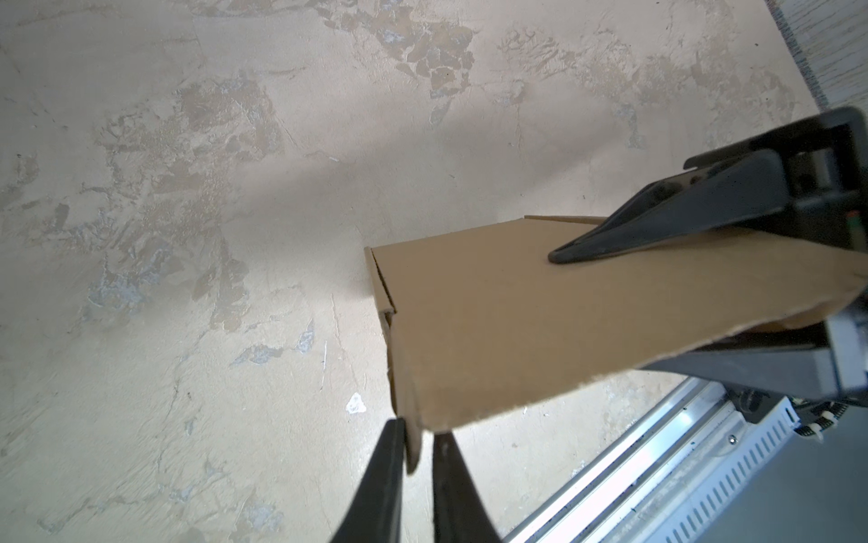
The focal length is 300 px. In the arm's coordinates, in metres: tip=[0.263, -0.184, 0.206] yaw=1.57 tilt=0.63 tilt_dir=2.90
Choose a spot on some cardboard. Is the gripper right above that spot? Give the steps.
Cardboard: at (504, 326)
Spot straight below the gripper: (376, 353)
Gap right in the picture ~ 0.029 m
Gap up in the picture ~ 0.031 m
Picture right, in the arm's axes = (cos(yaw), sin(yaw)) = (cos(1.57), sin(1.57)) = (0.001, 1.000)
Picture up, in the arm's axes = (-sin(yaw), cos(yaw)) = (-1.000, 0.001)
Move = gap right * picture right + gap up * picture up = 0.029 * (0.001, 1.000) + 0.031 * (-1.000, 0.001) = (-0.031, 0.029) m
Target = tip + move = (0.263, -0.184) + (-0.031, 0.029) = (0.232, -0.155) m
Distance to move = sqrt((-0.031)**2 + 0.029**2) = 0.042 m
Lined up (within 0.02 m)? 0.042 >= 0.02, so no
